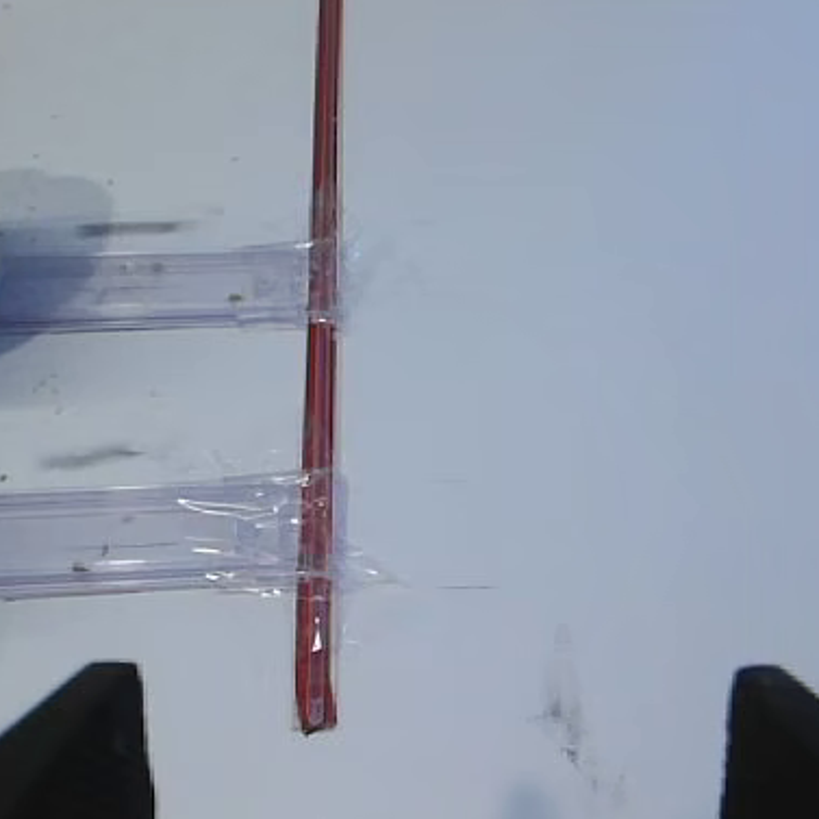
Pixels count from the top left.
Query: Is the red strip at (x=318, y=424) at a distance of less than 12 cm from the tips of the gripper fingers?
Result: no
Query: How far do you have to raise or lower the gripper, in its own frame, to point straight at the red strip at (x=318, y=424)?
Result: down: 4.9 cm
